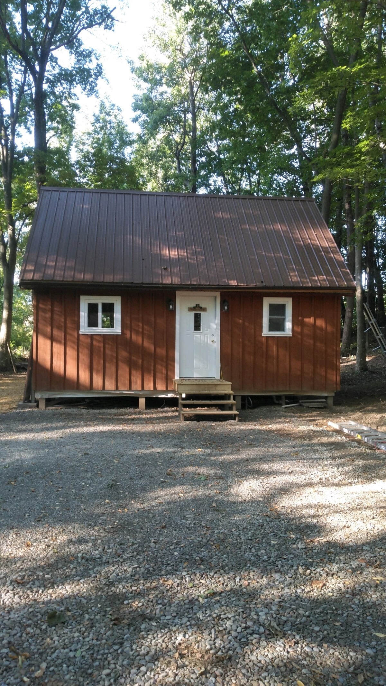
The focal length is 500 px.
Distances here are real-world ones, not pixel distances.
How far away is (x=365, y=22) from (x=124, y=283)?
28.0 ft

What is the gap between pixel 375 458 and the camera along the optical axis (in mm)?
6762

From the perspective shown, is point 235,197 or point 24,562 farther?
point 235,197

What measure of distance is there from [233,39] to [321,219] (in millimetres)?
9566

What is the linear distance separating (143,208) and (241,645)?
11871 mm

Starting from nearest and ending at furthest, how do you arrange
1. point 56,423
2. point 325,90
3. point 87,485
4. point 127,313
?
point 87,485 → point 56,423 → point 127,313 → point 325,90

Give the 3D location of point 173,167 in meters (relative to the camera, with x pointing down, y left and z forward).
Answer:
(-11.09, 1.23, 31.62)

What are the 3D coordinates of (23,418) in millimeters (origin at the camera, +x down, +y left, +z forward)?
(1498, 3350, 9922)

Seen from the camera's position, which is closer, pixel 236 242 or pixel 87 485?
pixel 87 485

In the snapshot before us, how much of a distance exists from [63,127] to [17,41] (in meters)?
4.50

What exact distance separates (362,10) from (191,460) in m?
11.3

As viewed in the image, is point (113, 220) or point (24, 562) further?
point (113, 220)

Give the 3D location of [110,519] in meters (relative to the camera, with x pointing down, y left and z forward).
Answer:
(1.54, 0.72, 4.36)

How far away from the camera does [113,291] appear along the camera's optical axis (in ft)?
36.8

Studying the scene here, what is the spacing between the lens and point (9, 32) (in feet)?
61.7

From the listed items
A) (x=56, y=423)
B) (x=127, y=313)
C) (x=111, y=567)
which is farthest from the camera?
(x=127, y=313)

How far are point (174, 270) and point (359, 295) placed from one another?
25.8ft

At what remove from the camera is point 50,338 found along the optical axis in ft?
36.2

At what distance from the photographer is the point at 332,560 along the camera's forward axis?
3.64 m

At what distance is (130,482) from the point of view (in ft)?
18.1

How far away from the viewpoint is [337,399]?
1326 cm

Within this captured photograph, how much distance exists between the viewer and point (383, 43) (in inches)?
527

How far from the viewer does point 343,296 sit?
11.8m
